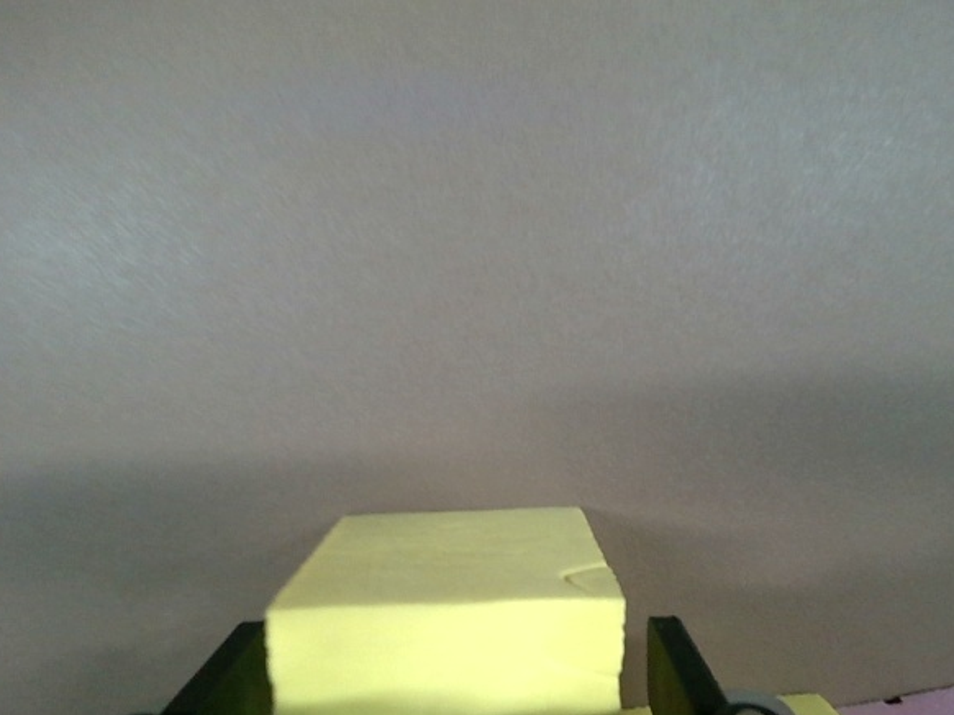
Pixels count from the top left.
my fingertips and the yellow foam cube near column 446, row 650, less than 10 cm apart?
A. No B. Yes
B.
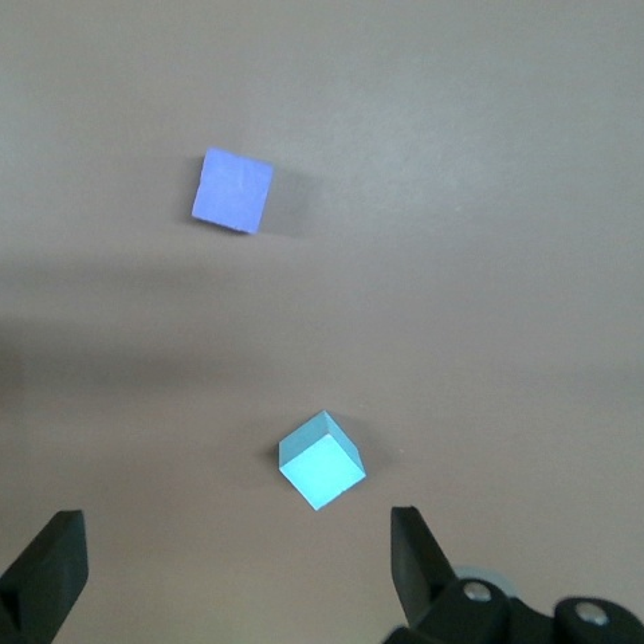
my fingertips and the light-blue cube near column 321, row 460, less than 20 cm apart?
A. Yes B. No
B.
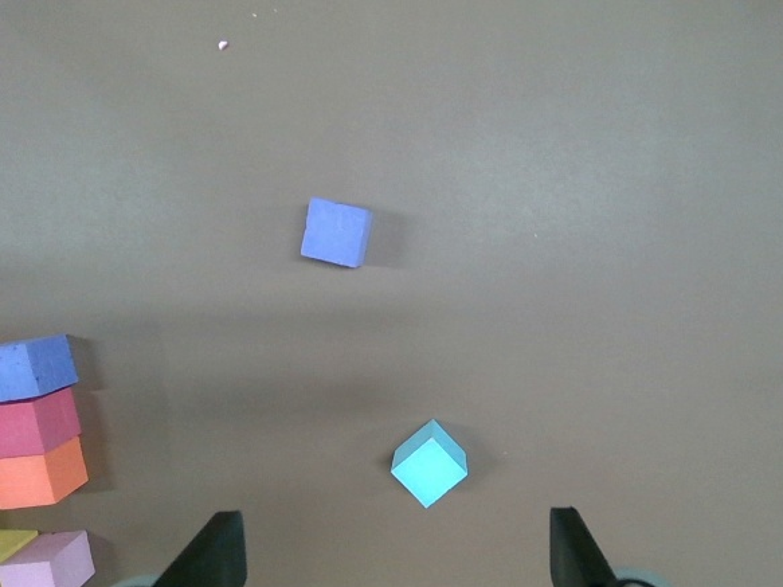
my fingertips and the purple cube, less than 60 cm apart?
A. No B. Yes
B.
